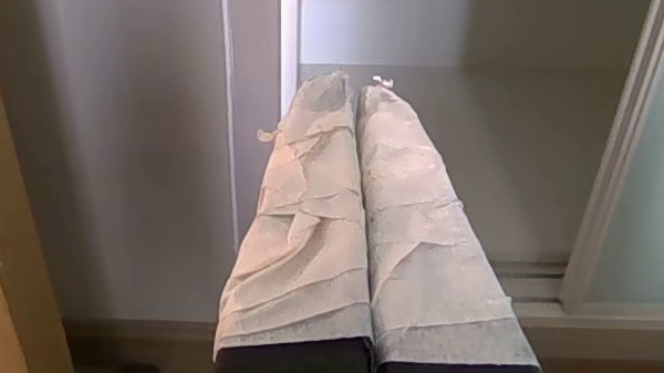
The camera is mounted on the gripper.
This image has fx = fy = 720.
The scene depth at the spot at (x=432, y=4) is 49.1 inches.
The spot at (x=249, y=145) appears at a camera distance of 28.0 inches.
Taking depth into account, the spot at (x=566, y=299) and the spot at (x=519, y=94) are 18.4 inches apart.
